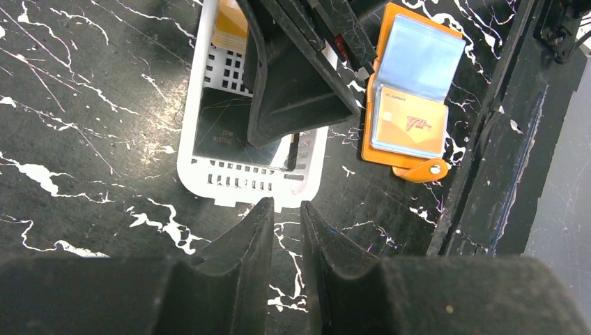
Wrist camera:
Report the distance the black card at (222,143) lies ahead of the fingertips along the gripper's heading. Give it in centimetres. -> About 9 cm, forward only.
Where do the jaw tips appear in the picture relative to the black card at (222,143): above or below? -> The jaw tips appear below the black card at (222,143) in the picture.
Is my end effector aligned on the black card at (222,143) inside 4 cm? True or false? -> False
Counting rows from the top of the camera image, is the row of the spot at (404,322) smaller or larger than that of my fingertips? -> The row number is larger for the spot at (404,322).
